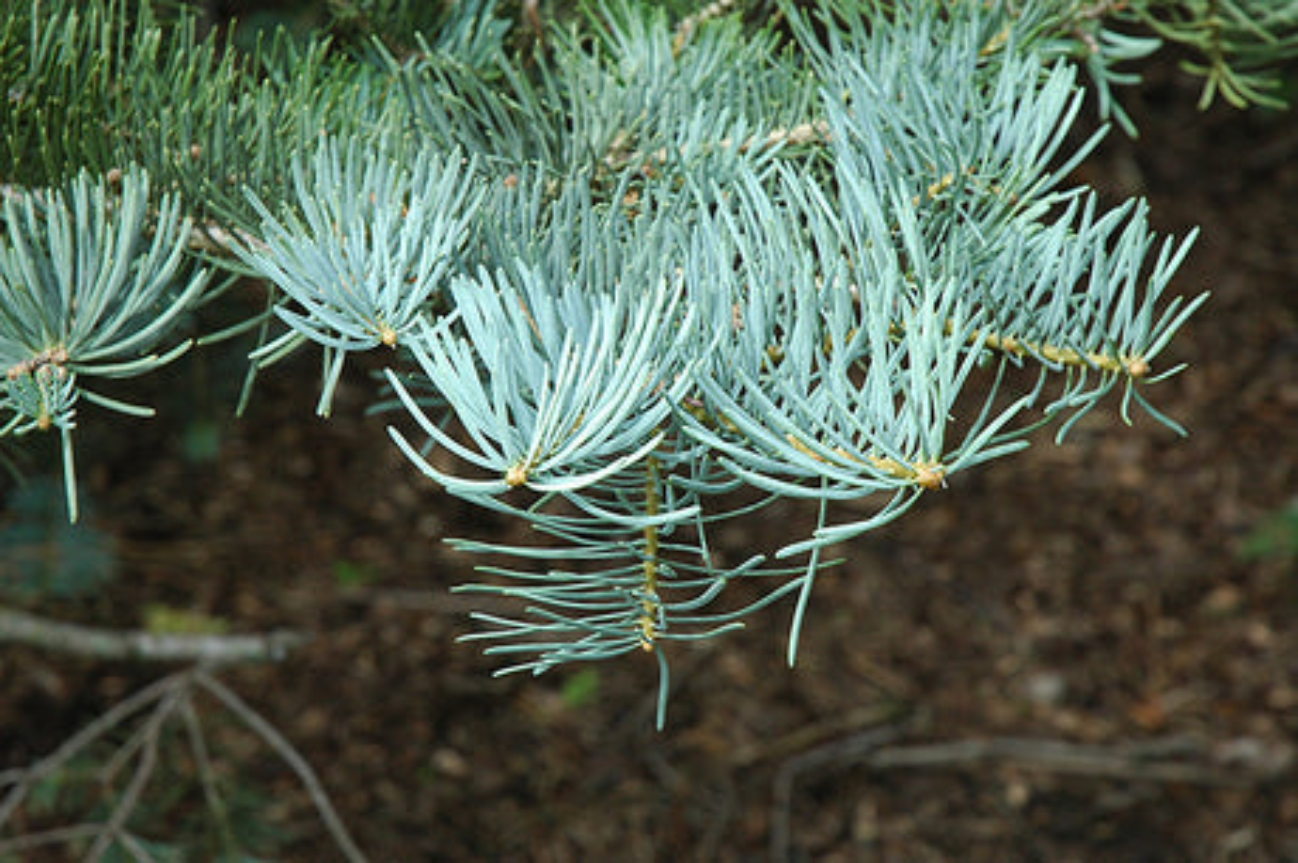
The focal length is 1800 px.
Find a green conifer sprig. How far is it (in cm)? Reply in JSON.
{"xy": [359, 249], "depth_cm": 44.3}
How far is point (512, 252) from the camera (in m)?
0.46
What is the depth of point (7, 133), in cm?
48.5
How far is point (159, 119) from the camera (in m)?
0.50
